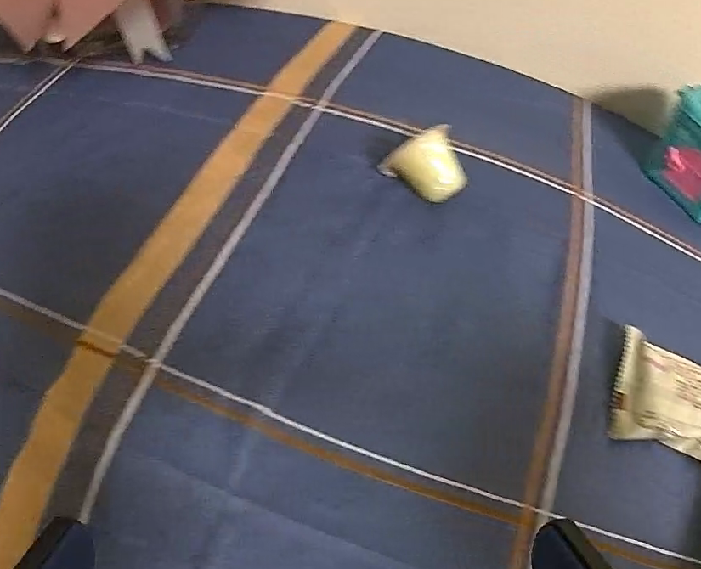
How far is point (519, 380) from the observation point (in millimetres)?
253

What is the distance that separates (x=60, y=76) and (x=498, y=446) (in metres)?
0.43

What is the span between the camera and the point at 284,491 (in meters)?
0.21

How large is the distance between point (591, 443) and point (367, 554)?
0.421 ft

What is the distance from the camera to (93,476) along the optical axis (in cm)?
19.8

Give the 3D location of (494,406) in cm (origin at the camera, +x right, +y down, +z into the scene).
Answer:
(7.1, 5.7, 24.3)

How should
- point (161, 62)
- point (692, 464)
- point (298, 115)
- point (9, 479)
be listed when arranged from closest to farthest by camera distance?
point (9, 479) → point (692, 464) → point (298, 115) → point (161, 62)

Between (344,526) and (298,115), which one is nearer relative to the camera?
(344,526)

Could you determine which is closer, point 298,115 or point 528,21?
point 298,115

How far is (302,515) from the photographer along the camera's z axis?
202 mm

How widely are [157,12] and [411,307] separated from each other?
0.31 m

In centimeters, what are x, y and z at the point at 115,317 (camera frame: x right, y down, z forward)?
(-11.9, 1.4, 24.7)

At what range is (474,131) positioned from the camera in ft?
1.21

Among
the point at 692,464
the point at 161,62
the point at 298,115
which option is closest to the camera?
the point at 692,464

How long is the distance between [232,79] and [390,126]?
0.13 meters

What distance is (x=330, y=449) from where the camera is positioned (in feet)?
0.72

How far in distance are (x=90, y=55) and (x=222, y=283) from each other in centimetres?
29.8

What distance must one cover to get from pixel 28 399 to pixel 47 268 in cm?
8.1

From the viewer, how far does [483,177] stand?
33.8 cm

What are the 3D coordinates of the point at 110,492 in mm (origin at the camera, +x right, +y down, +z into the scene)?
(-104, 88, 195)

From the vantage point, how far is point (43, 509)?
7.30 inches

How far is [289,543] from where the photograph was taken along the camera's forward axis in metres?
0.19

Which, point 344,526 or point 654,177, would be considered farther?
point 654,177
